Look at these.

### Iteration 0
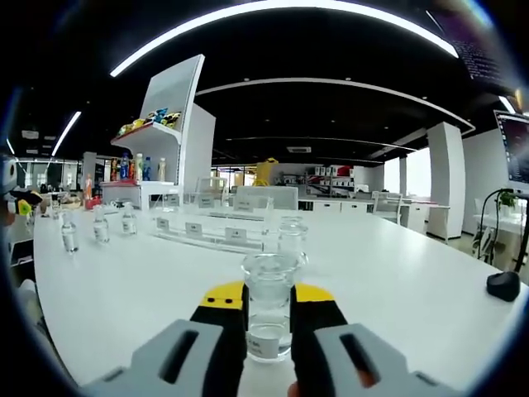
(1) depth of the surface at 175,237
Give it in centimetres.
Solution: Roughly 39.8 cm
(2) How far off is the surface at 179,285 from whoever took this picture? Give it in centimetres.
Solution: Roughly 20.2 cm
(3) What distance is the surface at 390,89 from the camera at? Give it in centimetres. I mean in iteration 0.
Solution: Roughly 204.8 cm
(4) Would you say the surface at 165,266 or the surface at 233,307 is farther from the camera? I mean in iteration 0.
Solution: The surface at 165,266

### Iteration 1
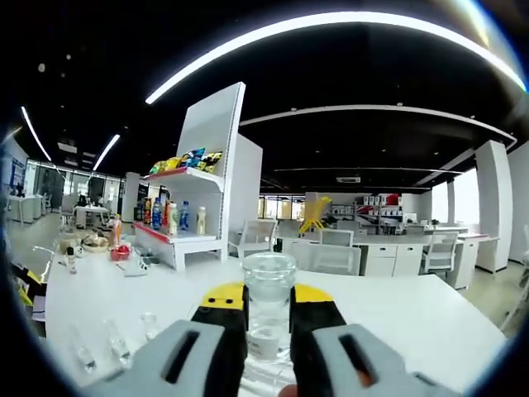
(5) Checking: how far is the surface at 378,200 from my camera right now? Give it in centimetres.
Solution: Roughly 587.1 cm

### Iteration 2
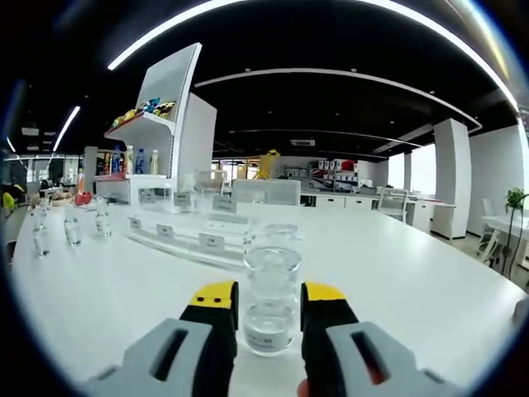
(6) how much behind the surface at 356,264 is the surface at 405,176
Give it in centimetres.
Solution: Roughly 384.6 cm

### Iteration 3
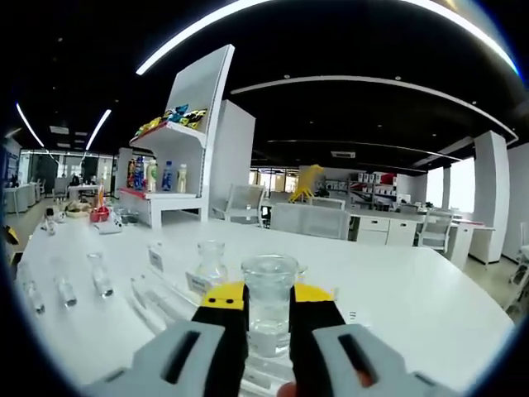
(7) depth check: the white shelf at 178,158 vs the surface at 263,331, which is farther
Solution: The white shelf at 178,158

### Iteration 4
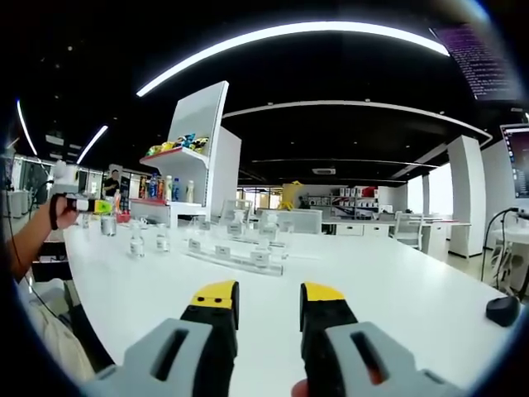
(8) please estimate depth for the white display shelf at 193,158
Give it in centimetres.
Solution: Roughly 117.4 cm
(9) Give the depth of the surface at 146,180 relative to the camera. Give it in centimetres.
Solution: Roughly 127.9 cm
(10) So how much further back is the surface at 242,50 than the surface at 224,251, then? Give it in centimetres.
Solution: Roughly 125.6 cm

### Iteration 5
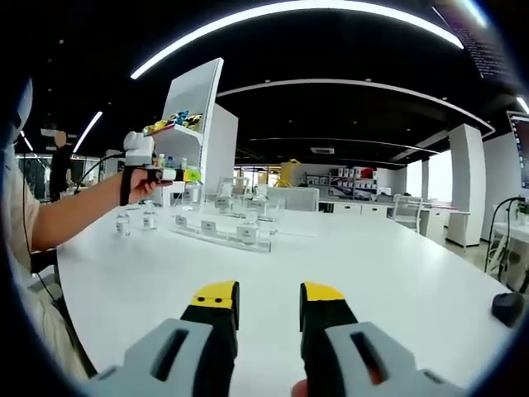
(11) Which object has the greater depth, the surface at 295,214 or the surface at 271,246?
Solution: The surface at 295,214
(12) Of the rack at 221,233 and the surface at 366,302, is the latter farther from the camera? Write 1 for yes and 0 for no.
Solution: 0
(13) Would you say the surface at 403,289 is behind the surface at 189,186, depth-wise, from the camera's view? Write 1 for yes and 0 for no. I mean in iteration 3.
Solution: 0
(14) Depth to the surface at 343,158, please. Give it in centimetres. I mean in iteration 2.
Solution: Roughly 514.0 cm
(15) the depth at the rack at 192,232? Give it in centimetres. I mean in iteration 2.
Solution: Roughly 29.2 cm
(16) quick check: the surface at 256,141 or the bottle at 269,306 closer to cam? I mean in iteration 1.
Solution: The bottle at 269,306
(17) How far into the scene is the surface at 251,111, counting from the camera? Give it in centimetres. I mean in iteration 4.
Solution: Roughly 301.9 cm
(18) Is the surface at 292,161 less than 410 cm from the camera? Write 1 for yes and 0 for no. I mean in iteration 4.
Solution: 0
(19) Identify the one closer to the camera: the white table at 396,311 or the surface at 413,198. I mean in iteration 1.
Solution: The white table at 396,311
